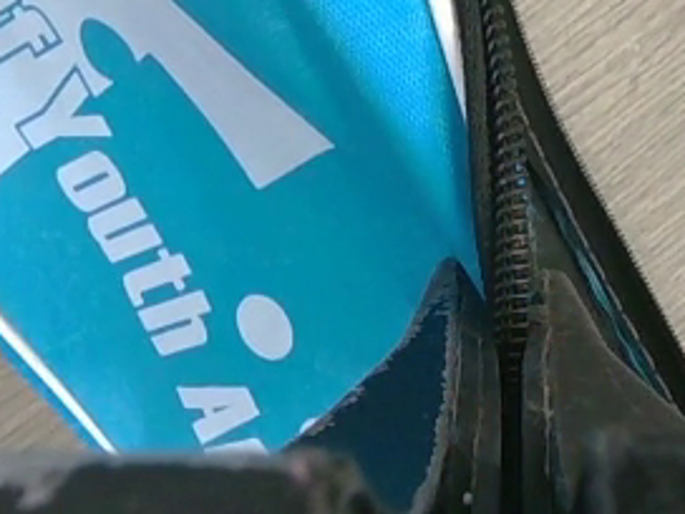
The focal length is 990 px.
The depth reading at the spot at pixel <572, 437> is 81 mm.
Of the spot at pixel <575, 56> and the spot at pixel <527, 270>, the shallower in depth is the spot at pixel <527, 270>.
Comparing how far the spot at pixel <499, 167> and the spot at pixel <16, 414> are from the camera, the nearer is the spot at pixel <499, 167>.
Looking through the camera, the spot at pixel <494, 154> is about 118 mm away.
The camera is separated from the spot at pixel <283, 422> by 187 mm.
